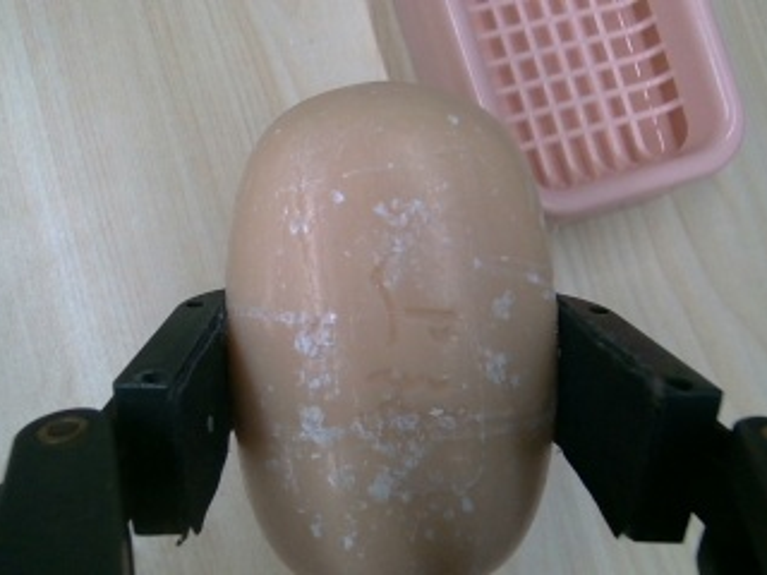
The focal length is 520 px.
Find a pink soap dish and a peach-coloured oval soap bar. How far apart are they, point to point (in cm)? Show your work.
Pink soap dish: at (598, 92), depth ≈ 17.0 cm
Peach-coloured oval soap bar: at (387, 324), depth ≈ 6.9 cm
Difference in the image plane ≈ 10.5 cm
Depth difference = 17.0 - 6.9 = 10.1 cm
Distance = sqrt(difference in the image plane^2 + depth difference^2) = sqrt(10.5^2 + 10.1^2) = 14.6 cm
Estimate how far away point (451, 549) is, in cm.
7.1
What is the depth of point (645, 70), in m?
0.172
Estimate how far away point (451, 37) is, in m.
0.152
